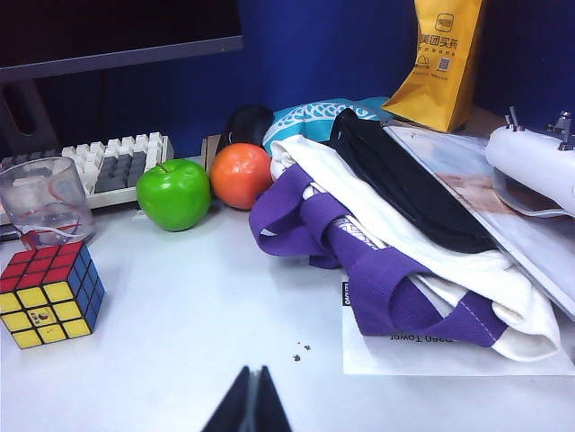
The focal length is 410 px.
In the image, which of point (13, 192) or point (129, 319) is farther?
point (13, 192)

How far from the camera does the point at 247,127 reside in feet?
1.746

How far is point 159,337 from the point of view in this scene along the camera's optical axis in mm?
323

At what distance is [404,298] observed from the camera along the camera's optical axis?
264mm

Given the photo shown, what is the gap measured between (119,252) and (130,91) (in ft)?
0.916

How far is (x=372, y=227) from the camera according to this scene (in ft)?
1.000

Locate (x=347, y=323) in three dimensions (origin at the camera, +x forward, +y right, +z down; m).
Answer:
(0.314, 0.042, 0.084)

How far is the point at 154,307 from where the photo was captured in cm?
35.6

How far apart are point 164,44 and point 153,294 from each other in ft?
0.947

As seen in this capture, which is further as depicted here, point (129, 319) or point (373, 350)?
point (129, 319)

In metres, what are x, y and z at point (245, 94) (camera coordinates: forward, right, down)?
(0.641, -0.074, -0.189)

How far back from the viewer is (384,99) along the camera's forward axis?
0.663 meters

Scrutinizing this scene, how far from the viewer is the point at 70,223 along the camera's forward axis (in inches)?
17.06

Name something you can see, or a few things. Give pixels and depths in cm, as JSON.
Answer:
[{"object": "cube", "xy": [49, 294], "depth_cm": 30.9}]

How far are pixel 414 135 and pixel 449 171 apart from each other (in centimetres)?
8.8

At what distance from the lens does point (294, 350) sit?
0.297 meters

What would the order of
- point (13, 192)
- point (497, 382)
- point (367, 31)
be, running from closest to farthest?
point (497, 382), point (13, 192), point (367, 31)

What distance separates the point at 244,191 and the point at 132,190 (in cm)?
14.6
